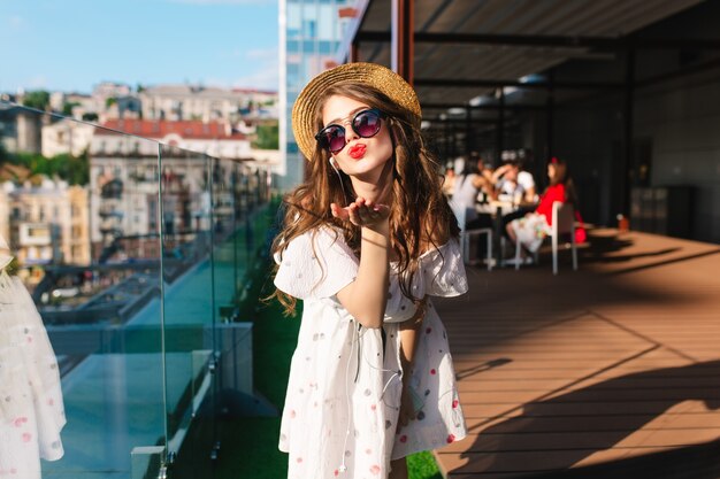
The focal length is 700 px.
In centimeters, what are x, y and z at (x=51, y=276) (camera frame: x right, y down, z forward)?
(-508, 61, 1153)

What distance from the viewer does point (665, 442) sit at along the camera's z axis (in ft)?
9.60

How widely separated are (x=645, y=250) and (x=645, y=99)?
7.47 m

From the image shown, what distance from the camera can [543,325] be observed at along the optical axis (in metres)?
5.28

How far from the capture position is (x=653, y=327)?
17.0 feet

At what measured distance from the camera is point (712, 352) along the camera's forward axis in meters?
4.41

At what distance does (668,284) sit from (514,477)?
17.2 ft

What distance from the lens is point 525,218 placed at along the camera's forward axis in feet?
27.9

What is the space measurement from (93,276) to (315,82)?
11.1 meters

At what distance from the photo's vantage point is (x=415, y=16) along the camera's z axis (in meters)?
9.91

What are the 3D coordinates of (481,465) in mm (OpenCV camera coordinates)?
(478, 893, 2764)

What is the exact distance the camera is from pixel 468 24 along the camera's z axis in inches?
416

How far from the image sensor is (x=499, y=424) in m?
3.18

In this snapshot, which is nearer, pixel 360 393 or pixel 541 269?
pixel 360 393

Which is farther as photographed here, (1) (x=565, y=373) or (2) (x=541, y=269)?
(2) (x=541, y=269)

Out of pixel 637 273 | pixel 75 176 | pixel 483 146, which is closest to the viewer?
pixel 637 273

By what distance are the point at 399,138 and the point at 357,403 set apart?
602 millimetres

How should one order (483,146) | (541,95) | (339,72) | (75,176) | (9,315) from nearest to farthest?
(9,315) < (339,72) < (75,176) < (541,95) < (483,146)

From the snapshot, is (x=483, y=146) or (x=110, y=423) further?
(x=483, y=146)

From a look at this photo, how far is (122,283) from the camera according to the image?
9266mm

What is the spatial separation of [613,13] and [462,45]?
212cm

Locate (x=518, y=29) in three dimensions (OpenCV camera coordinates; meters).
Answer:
(2.42, -3.22, 10.72)

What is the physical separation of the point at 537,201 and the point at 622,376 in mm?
5363
